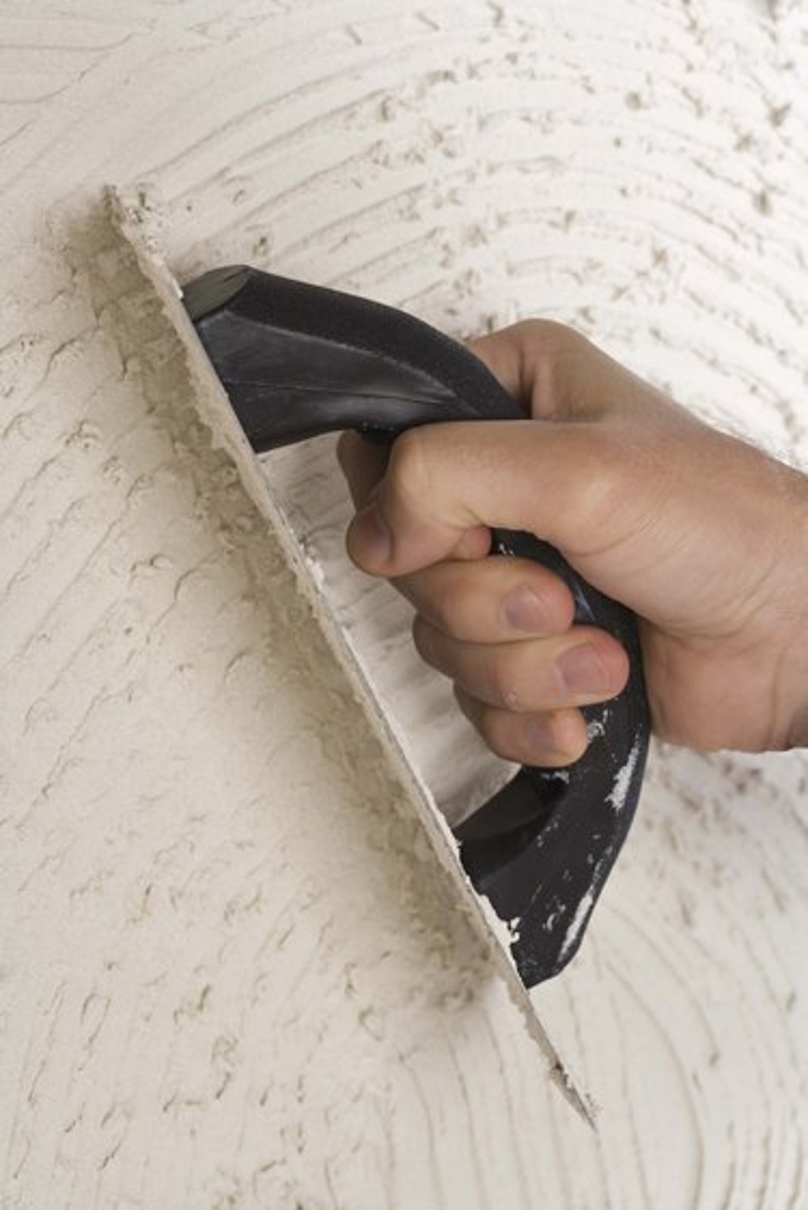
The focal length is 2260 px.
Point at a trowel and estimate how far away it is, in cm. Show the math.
Location: (380, 397)
Edge pixels: (115, 190), (580, 1107)
Span in pixels = √((580 − 115)² + (1107 − 190)²) = 1028 px
True span ≈ 24.0 cm
Depth = focal length × true span ÷ span in pixels = 2260 × 24.0 ÷ 1028 = 52.8 cm
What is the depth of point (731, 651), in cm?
63.9
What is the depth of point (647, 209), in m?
0.620
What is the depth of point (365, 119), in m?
0.554
